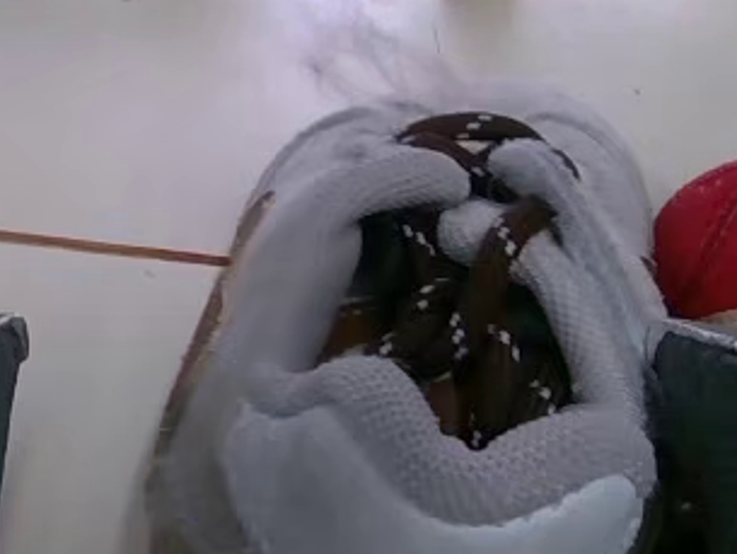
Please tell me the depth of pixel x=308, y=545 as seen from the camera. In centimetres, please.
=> 7.5
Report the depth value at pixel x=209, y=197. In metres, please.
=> 0.196
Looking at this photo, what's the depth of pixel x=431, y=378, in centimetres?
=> 9.2
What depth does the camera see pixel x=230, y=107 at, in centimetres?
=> 23.2
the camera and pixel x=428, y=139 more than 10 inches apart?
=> no
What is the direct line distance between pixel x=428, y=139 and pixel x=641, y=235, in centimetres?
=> 3.3
